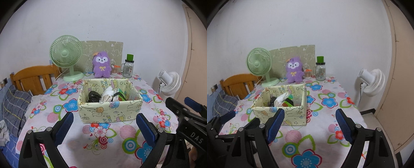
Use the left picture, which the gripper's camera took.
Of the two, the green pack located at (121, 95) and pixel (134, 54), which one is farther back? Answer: Looks like pixel (134, 54).
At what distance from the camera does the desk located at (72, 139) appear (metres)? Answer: I'd say 0.197 m.
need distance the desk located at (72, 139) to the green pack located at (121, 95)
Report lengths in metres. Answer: roughly 0.220 m
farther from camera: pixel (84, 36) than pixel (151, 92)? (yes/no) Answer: Yes
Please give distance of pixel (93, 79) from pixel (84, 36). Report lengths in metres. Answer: My estimate is 0.457 m.
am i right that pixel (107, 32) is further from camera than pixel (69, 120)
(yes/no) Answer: Yes
